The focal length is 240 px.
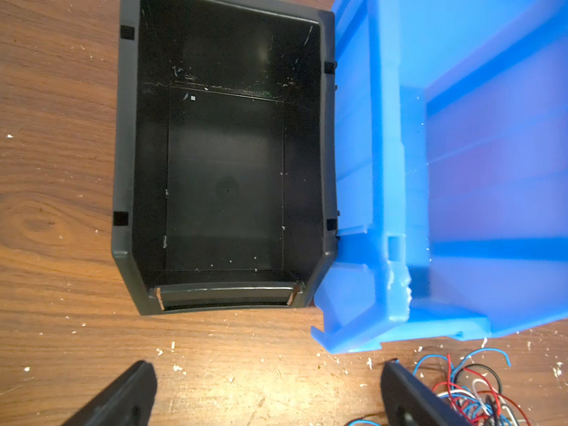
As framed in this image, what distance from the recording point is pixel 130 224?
0.373 ft

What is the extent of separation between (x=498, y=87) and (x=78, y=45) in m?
0.335

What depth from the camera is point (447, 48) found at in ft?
0.731

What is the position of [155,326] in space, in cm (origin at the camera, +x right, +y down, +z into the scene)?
(-10.3, 8.5, 17.7)

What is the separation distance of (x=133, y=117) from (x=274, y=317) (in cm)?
17.3

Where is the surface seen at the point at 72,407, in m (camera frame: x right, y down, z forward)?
(-0.157, 0.134, 0.153)

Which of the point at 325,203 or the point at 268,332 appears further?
the point at 268,332

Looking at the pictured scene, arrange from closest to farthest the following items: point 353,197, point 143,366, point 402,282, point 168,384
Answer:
point 143,366, point 402,282, point 353,197, point 168,384

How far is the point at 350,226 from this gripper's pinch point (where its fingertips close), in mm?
83

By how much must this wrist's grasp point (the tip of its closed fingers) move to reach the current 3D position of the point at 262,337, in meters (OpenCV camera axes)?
(-0.012, 0.045, 0.110)

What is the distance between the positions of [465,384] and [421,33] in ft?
1.045

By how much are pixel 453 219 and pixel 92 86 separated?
13.00 inches

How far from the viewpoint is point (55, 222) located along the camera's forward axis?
0.166m

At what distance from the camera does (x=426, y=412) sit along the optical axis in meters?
0.065

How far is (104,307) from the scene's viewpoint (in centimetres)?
16.8

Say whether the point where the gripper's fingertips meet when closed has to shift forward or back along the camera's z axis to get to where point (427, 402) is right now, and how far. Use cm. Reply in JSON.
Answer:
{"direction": "back", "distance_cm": 2.3}

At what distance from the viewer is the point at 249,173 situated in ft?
0.699

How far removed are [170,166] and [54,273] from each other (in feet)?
0.374

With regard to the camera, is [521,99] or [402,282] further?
[521,99]

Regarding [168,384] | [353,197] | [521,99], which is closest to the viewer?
[353,197]

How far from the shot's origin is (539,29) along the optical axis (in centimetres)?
19.1

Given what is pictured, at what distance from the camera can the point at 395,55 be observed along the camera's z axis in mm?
130

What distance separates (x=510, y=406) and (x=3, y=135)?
539 millimetres

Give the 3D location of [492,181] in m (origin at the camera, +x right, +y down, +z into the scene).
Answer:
(0.166, -0.023, 0.209)

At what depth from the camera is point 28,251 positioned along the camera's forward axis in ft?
0.521

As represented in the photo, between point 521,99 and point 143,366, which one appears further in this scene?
point 521,99

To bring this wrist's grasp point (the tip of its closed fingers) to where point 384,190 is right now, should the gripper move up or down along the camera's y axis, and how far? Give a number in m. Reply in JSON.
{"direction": "up", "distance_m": 0.067}
